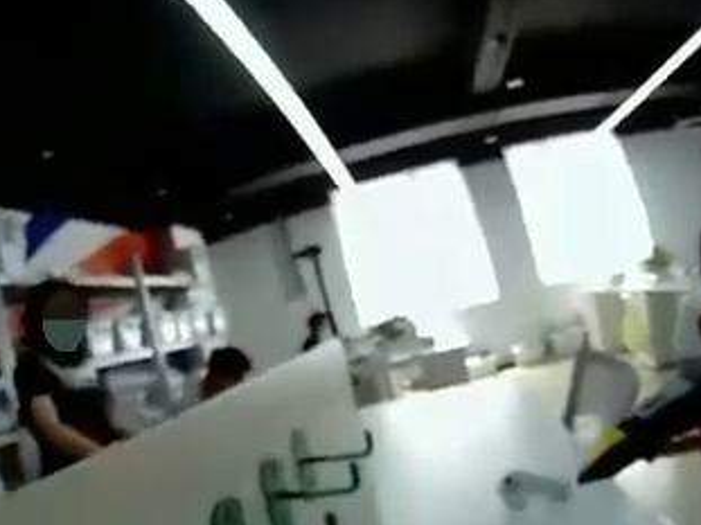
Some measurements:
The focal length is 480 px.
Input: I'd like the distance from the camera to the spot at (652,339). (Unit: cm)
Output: 370.7 centimetres
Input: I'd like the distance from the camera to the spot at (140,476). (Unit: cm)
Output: 11.4 centimetres
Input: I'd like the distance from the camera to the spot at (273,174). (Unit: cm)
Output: 489.3 centimetres
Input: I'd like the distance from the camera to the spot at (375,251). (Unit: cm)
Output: 550.0 centimetres
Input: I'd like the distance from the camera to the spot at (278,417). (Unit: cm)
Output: 23.1 centimetres
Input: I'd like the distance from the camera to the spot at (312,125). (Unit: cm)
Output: 360.3 centimetres
